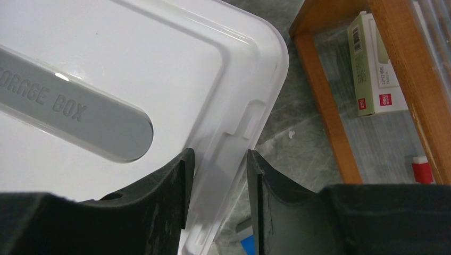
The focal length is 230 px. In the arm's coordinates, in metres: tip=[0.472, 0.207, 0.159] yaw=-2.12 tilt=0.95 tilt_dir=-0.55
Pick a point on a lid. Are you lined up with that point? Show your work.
Lid: pixel (159, 64)
Going straight down, the gripper lands at: (220, 155)
Error right in the picture ≈ -0.038 m
Error up in the picture ≈ 0.059 m
Picture right, in the arm's axes = (cos(yaw), sin(yaw)) = (cos(-2.12), sin(-2.12)) = (-0.522, -0.853)
Picture up, in the arm's axes = (-sin(yaw), cos(yaw)) = (0.853, -0.522)
Move = error right × picture right + error up × picture up = -0.038 × (-0.522, -0.853) + 0.059 × (0.853, -0.522) = (0.070, 0.002) m
Goal = tip + move = (0.472, 0.207) + (0.070, 0.002) = (0.542, 0.209) m
Distance to move = √(0.070² + 0.002²) = 0.070 m
Lined up (within 0.02 m)? 0.070 ≥ 0.02, so no
